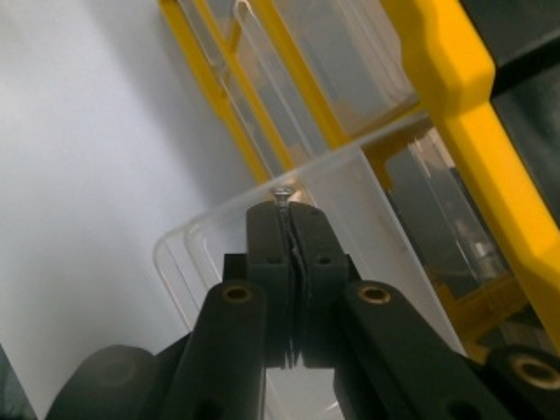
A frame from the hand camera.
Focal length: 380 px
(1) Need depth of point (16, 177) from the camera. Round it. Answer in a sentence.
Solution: The distance from the camera to point (16, 177) comes out to 37 cm.
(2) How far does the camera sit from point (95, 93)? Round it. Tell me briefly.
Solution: Point (95, 93) sits 39 cm from the camera.
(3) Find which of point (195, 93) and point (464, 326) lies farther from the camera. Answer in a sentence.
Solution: Looking at point (195, 93) and point (464, 326), the one further back is point (195, 93).
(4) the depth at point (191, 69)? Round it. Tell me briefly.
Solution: Point (191, 69) sits 42 cm from the camera.
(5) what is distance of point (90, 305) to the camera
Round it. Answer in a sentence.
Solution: The distance from the camera to point (90, 305) comes out to 37 cm.
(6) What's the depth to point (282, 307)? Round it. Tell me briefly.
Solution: Along the camera's viewing axis, point (282, 307) is 8 cm out.
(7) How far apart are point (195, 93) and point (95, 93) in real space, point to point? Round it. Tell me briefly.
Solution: The 3D distance between point (195, 93) and point (95, 93) comes to 11 cm.
